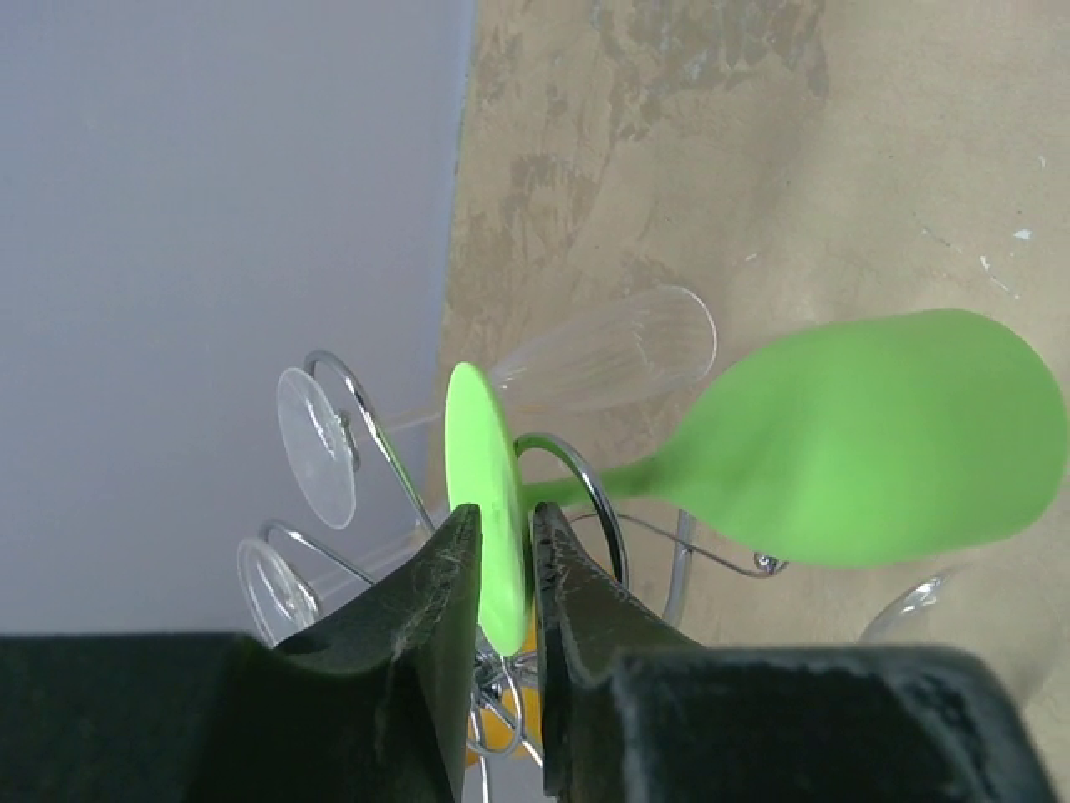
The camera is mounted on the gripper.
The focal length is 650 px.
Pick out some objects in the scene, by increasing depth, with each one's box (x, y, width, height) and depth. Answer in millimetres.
1. clear champagne flute: [237, 519, 186, 127]; 276 mm
2. clear champagne flute: [278, 286, 439, 243]; 324 mm
3. clear champagne flute: [859, 562, 203, 146]; 401 mm

